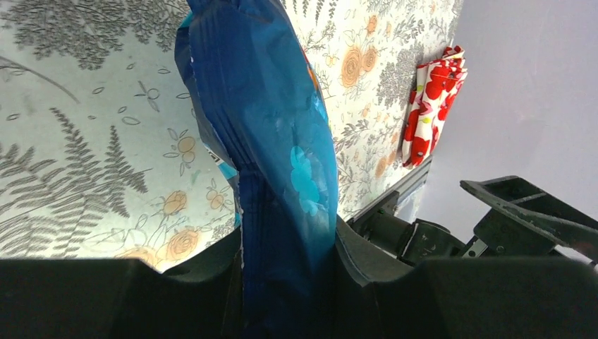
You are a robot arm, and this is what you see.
**Looking at this photo, would you say the point at x=287, y=230 is nearer to the camera than the point at x=45, y=191? Yes or no?**
Yes.

**What's the depth of the point at x=86, y=102 in this frame?**
Roughly 0.157 metres.

**What's the 3D distance the point at x=86, y=102 to the point at x=45, y=191?**
Roughly 0.051 metres.

**Depth of the point at x=484, y=262 from the viewer?**
Roughly 0.034 metres.

**What's the distance to the point at x=467, y=248 from the camera position?**
Roughly 0.275 metres.

